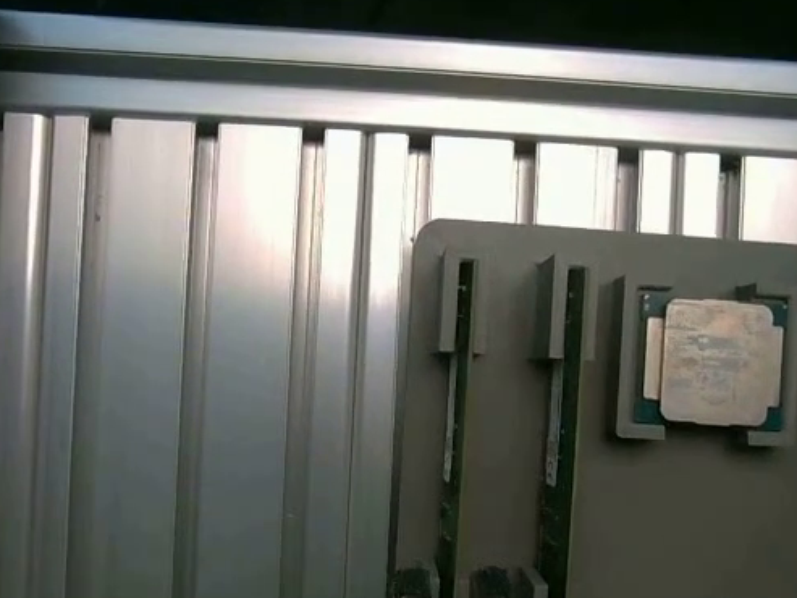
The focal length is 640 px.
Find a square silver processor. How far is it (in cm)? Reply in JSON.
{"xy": [720, 346], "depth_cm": 22.0}
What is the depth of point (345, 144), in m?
0.239
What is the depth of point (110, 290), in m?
0.235
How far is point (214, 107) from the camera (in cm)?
23.7
